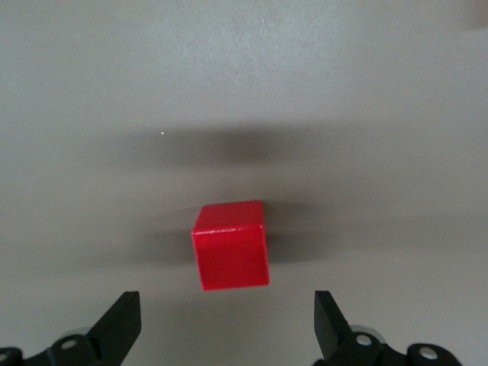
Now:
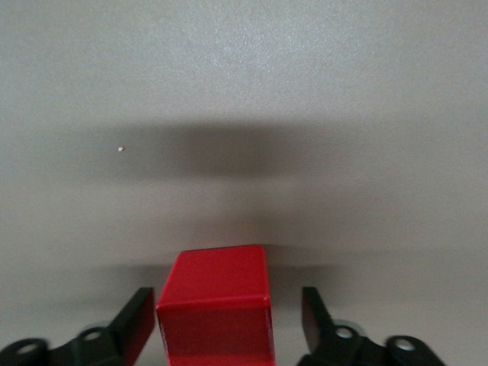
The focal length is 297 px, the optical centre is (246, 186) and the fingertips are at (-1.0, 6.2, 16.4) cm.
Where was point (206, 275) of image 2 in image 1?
[222, 217]
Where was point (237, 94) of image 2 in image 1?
[242, 95]
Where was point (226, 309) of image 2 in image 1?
[236, 234]
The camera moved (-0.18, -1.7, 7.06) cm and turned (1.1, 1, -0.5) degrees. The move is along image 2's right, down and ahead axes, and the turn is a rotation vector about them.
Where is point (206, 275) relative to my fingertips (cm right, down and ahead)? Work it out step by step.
Same point in image 1: (222, 217)
Lens distortion: small
Without the rotation = (222, 217) rotated by (-1.1, -1, 0.5) degrees = (216, 223)
Parallax in y = 223 - 275 = -52 px
Pixels from centre = 223 - 186 = 37 px
Depth = (focal length * move down - pixels from centre * move ahead) / parallax = (297 * (-1.7) - 37 * 7.06) / (-52) = (-504.9 - 261.22) / (-52) = -766.12 / (-52) = 14.7 cm
Right of the camera = (x - centre x) * depth / focal length = (206 - 246) * 14.7 / 297 = -2.0 cm
Down from the camera = (y - centre y) * depth / focal length = (275 - 186) * 14.7 / 297 = 4.4 cm
From the fingertips = (right, down, depth) - fingertips = (-2.0, 4.4, 14.7) - (-1.0, 6.2, 16.4) = (-1.0, -1.8, -1.7) cm
Is that point where the fingertips would close? no
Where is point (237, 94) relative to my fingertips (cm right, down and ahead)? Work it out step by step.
Same point in image 1: (242, 95)
Lens distortion: small
Without the rotation = (242, 95) rotated by (-1.1, -1, 0.5) degrees = (238, 101)
Parallax in y = 101 - 94 = 7 px, too small to triangulate
Depth by eye ≈ 14.6 cm
Right of the camera = (x - centre x) * depth / focal length = (237 - 246) * 14.6 / 297 = -0.4 cm
Down from the camera = (y - centre y) * depth / focal length = (94 - 186) * 14.6 / 297 = -4.5 cm
From the fingertips = (right, down, depth) - fingertips = (-0.4, -4.5, 14.6) - (-1.0, 6.2, 16.4) = (0.6, -10.7, -1.8) cm
Is that point where the fingertips would close? no
